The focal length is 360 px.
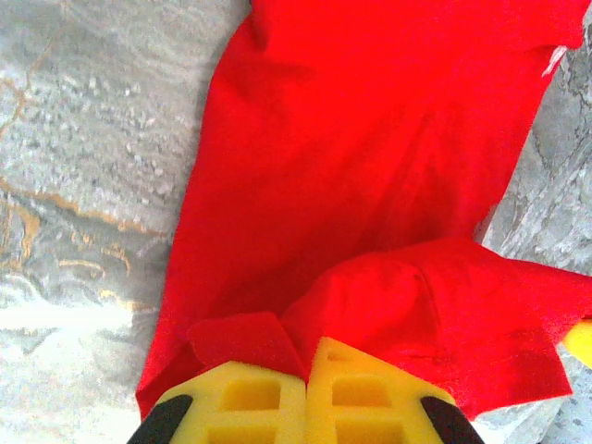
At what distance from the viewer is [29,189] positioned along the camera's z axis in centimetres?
12.6

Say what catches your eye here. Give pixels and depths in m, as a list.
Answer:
- red t-shirt (370, 166): 0.192 m

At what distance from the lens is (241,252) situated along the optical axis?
0.562 ft

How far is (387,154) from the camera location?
0.20 metres

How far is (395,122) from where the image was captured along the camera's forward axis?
7.47 inches

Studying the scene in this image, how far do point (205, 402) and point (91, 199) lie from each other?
10.7 centimetres

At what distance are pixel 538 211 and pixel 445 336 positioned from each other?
0.23 metres

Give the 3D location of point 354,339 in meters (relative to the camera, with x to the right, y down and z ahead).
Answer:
(0.020, 0.043, 0.132)

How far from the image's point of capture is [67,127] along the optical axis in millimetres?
125

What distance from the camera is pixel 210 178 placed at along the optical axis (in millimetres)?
153

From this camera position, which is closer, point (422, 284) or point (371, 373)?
point (371, 373)

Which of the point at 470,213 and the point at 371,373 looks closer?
the point at 371,373

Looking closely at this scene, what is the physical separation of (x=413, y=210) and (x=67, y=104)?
17.6 centimetres

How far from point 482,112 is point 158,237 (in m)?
0.20

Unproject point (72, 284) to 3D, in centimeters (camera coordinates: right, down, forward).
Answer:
(-9.2, 2.5, 14.5)

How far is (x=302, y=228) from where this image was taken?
18.3 centimetres

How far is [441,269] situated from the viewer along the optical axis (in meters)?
0.15

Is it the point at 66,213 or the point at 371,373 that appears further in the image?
the point at 66,213
